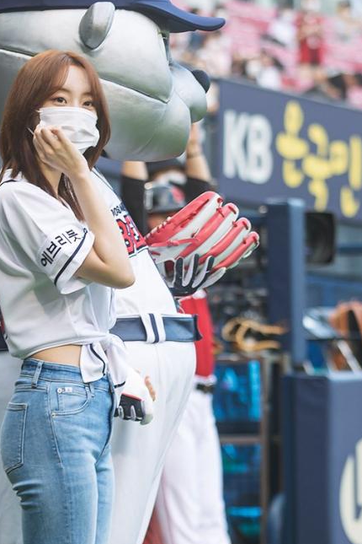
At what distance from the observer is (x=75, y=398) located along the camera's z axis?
246 inches

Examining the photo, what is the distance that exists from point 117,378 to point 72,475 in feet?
1.27

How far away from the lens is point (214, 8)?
35.2 meters

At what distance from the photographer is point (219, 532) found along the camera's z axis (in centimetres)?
1229

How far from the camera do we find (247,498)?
1456cm

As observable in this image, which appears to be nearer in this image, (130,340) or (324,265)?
(130,340)

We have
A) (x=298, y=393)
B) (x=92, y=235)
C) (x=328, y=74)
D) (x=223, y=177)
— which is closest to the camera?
(x=92, y=235)

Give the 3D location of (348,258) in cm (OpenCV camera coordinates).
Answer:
(126, -10, 2648)

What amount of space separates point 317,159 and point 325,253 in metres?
12.0

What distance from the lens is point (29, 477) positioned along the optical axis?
20.4 feet

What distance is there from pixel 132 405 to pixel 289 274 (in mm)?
7584

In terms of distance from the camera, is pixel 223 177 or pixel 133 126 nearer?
pixel 133 126

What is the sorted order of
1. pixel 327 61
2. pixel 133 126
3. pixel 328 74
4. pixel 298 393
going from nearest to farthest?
pixel 133 126
pixel 298 393
pixel 328 74
pixel 327 61

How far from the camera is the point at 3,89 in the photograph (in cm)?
763

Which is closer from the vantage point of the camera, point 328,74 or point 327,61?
point 328,74

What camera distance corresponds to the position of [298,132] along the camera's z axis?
25.6 meters

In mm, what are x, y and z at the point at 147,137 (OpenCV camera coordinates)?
(-71, -287, 7459)

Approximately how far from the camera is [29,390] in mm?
6260

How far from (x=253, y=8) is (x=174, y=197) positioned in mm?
25641

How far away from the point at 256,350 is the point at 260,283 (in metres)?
0.69

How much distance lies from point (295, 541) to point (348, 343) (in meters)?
3.98

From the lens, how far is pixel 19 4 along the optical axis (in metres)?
7.48

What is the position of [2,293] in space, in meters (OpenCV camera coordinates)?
(-0.32, 0.04, 6.33)
